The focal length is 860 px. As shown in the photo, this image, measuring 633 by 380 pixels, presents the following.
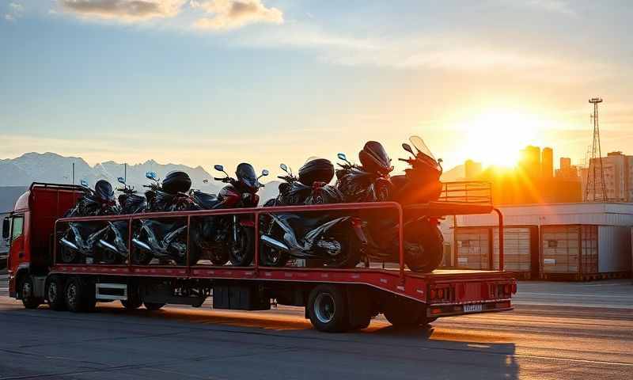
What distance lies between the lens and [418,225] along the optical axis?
16.7 m

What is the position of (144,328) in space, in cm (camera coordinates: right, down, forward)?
(-346, 279, 1738)

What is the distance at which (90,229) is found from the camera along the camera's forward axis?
22469 millimetres

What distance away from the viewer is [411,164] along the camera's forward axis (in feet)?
53.0

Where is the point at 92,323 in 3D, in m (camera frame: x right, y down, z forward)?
(-4.87, 2.90, 18.80)

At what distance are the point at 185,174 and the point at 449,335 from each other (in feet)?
27.9

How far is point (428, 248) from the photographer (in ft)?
54.7

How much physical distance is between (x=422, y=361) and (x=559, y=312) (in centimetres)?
1020

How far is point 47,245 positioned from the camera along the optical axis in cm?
2406

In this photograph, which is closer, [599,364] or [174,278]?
[599,364]

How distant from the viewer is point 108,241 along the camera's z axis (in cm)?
2175

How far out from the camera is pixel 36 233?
23859 mm

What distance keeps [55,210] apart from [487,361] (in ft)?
52.2

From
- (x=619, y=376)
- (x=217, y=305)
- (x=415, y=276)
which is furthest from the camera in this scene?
(x=217, y=305)

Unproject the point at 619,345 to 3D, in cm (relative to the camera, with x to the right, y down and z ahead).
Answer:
(472, 243, 1347)

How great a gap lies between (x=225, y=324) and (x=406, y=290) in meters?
5.34

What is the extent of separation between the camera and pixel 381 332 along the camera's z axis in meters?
16.1

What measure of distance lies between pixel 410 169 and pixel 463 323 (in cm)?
380

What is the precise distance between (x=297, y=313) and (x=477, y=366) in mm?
9804

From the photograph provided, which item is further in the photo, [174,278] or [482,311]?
[174,278]

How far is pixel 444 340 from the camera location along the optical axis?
47.6 ft

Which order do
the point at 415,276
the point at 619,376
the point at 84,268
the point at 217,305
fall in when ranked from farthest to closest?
the point at 84,268 > the point at 217,305 > the point at 415,276 > the point at 619,376

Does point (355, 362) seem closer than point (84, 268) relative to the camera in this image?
Yes
